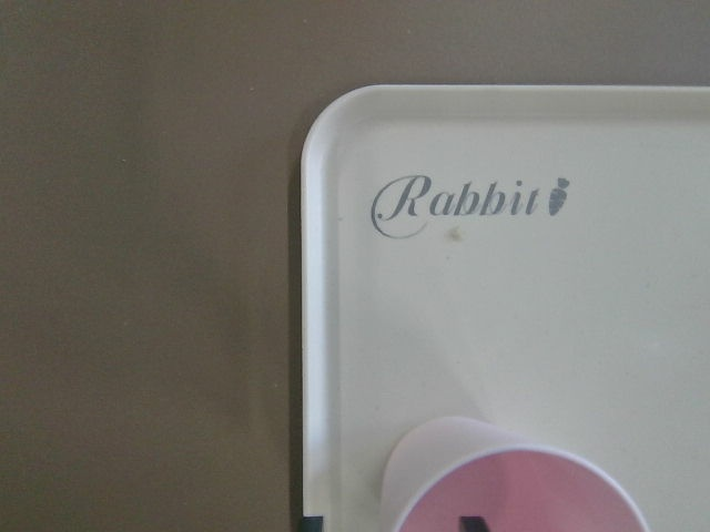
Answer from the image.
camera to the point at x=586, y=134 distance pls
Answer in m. 0.231
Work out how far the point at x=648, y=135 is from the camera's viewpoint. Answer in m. 0.232
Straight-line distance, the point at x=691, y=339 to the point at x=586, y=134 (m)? 0.102
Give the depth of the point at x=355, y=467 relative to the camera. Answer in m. 0.217
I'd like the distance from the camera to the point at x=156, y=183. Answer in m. 0.223
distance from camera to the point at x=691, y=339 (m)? 0.227
